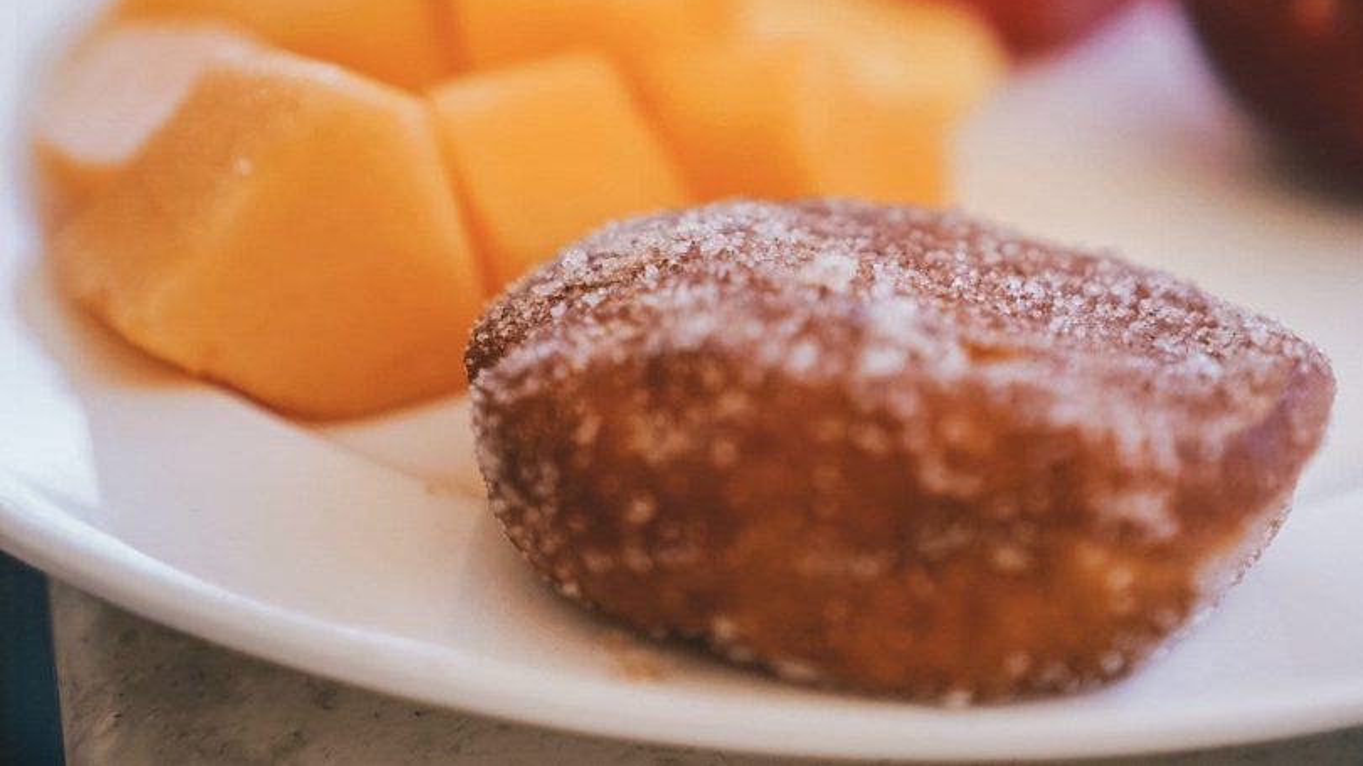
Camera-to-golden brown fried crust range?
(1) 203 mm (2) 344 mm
(1) 203 mm
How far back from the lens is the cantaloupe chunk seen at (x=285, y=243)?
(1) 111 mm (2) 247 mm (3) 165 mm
(2) 247 mm
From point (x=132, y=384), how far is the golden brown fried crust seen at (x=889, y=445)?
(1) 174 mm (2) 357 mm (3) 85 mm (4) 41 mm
(3) 85 mm
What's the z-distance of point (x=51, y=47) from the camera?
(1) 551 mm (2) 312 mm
(2) 312 mm
